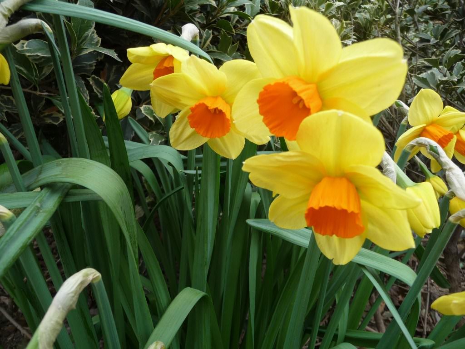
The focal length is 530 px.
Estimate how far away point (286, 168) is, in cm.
24.7
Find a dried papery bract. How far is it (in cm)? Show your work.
Position in the image: (388, 167)
Edge pixels: (384, 152), (394, 182)
Apparent size = sqrt((394 - 384)**2 + (182 - 152)**2) = 32 px
Real size ~ 1.7 cm
Depth = focal length * real size / apparent size = 530 * 1.7 / 32 = 28.2 cm
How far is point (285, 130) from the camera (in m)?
0.244
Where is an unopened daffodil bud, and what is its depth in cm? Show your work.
Position in the image: (424, 210)
Edge pixels: (422, 182), (424, 235)
Apparent size = sqrt((424 - 422)**2 + (235 - 182)**2) = 53 px
Real size ~ 3.0 cm
Depth = focal length * real size / apparent size = 530 * 3.0 / 53 = 30.0 cm
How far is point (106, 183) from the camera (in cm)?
29.4
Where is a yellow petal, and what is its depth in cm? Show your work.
Position in the image: (367, 75)
Edge pixels: (319, 92), (405, 61)
Apparent size = sqrt((405 - 319)**2 + (92 - 61)**2) = 91 px
Real size ~ 4.0 cm
Depth = focal length * real size / apparent size = 530 * 4.0 / 91 = 23.3 cm
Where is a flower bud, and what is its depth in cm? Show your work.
Position in the image: (122, 101)
Edge pixels: (122, 87), (122, 117)
Apparent size = 117 - 87 = 30 px
Real size ~ 2.2 cm
Depth = focal length * real size / apparent size = 530 * 2.2 / 30 = 38.9 cm
